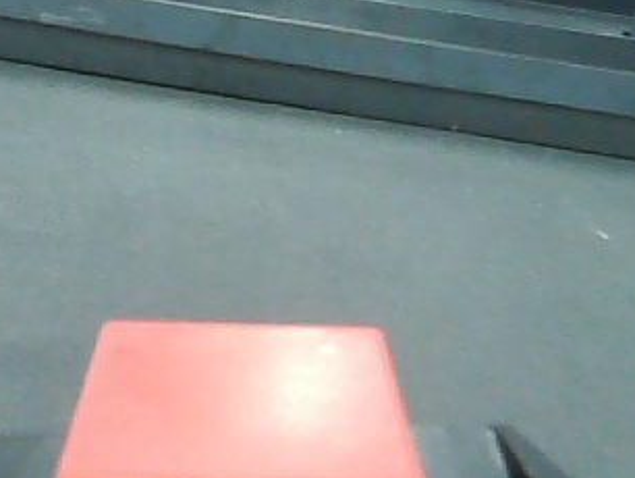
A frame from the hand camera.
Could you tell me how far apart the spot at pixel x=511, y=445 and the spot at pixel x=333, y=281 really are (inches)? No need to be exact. about 22 inches
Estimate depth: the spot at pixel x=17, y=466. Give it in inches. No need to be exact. about 4 inches
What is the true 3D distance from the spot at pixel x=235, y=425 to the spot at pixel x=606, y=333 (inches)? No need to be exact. about 24 inches
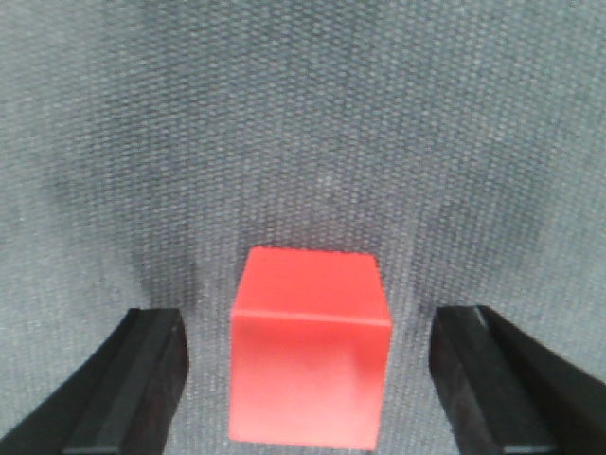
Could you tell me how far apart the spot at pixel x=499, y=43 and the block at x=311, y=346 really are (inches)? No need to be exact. about 3 inches
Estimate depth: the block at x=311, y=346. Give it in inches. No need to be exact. about 4 inches
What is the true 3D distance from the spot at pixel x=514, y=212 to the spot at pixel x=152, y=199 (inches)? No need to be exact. about 4 inches
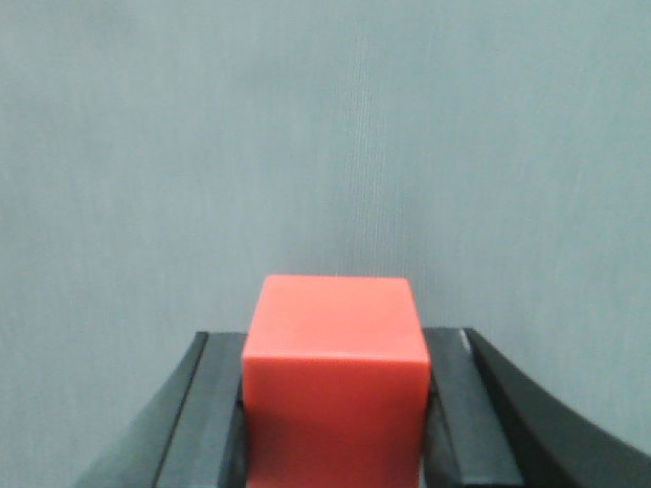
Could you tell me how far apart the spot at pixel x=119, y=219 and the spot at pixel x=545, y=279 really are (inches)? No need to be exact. about 11 inches
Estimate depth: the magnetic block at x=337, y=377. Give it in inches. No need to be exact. about 4 inches
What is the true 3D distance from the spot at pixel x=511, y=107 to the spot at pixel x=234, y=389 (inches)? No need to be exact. about 14 inches
